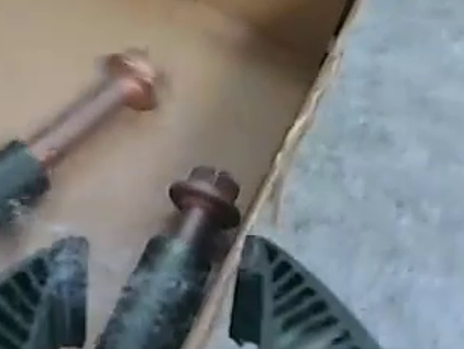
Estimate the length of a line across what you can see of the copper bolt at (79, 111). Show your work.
Physical size ≈ 4.6 cm
Endpoints: (28, 141), (154, 69)
Apparent size = √((154 - 28)² + (141 - 69)²) = 145 px
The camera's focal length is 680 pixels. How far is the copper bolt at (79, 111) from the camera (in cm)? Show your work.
Depth = focal length × physical size / apparent size = 680 × 4.6 / 145 = 21.6 cm
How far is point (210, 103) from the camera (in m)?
0.21
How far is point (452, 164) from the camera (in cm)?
20.6
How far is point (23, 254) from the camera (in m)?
0.19
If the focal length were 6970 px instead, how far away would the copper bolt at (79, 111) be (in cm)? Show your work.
Depth = focal length × physical size / apparent size = 6970 × 4.6 / 145 = 221.1 cm
